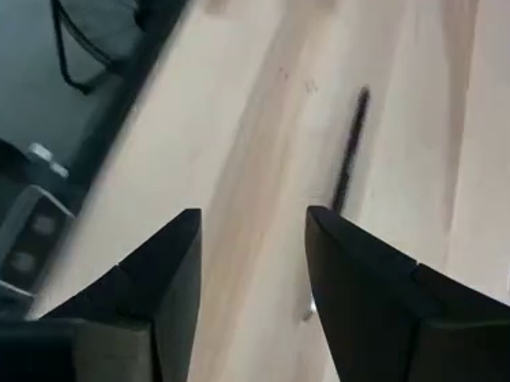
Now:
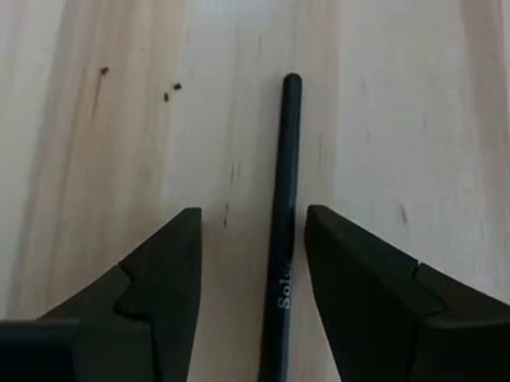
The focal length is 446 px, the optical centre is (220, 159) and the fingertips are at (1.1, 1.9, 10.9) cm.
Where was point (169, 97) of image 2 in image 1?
[309, 90]
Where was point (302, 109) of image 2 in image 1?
[369, 105]
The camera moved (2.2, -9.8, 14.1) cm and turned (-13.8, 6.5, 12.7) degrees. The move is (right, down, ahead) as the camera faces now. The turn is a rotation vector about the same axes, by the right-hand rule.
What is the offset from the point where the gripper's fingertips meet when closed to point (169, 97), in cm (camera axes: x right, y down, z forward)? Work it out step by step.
Match in image 1: (309, 90)
Lens distortion: small
Without the rotation = (309, 90) rotated by (13.8, -6.5, -12.7) degrees = (231, -38)
Disparity in y = -38 - 97 = -135 px
Pixels from centre = -38 - 159 = -197 px
Depth = (focal length * move down - pixels from centre * move ahead) / disparity = (446 * (-9.8) - (-197) * 14.1) / (-135) = (-4370.8 - (-2777.7)) / (-135) = -1593.1 / (-135) = 11.8 cm
Right of the camera = (x - centre x) * depth / focal length = (169 - 220) * 11.8 / 446 = -1.3 cm
Down from the camera = (y - centre y) * depth / focal length = (97 - 159) * 11.8 / 446 = -1.6 cm
Offset = (right, down, depth) - fingertips = (-1.3, -1.6, 11.8) - (1.1, 1.9, 10.9) = (-2.4, -3.5, 0.9) cm
Is that point where the fingertips would close? no
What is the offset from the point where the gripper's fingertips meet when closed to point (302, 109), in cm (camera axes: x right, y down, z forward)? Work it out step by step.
Match in image 1: (369, 105)
Lens distortion: small
Without the rotation = (369, 105) rotated by (13.8, -6.5, -12.7) degrees = (295, -33)
Disparity in y = -33 - 109 = -142 px
Pixels from centre = -33 - 159 = -192 px
Depth = (focal length * move down - pixels from centre * move ahead) / disparity = (446 * (-9.8) - (-192) * 14.1) / (-142) = (-4370.8 - (-2707.2)) / (-142) = -1663.6 / (-142) = 11.7 cm
Right of the camera = (x - centre x) * depth / focal length = (302 - 220) * 11.7 / 446 = 2.2 cm
Down from the camera = (y - centre y) * depth / focal length = (109 - 159) * 11.7 / 446 = -1.3 cm
Offset = (right, down, depth) - fingertips = (2.2, -1.3, 11.7) - (1.1, 1.9, 10.9) = (1.1, -3.2, 0.8) cm
Is that point where the fingertips would close? no
